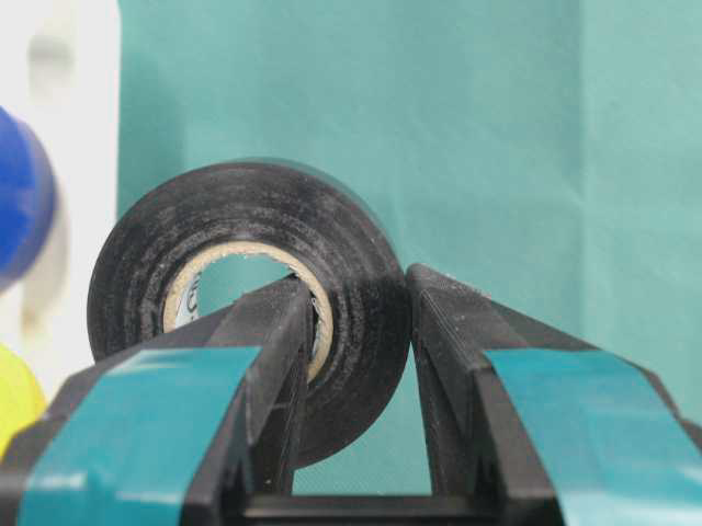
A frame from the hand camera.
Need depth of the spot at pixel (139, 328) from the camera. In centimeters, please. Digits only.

15.2

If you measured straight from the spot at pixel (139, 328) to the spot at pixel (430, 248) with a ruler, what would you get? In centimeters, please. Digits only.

11.6

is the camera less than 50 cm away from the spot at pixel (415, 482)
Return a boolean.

True

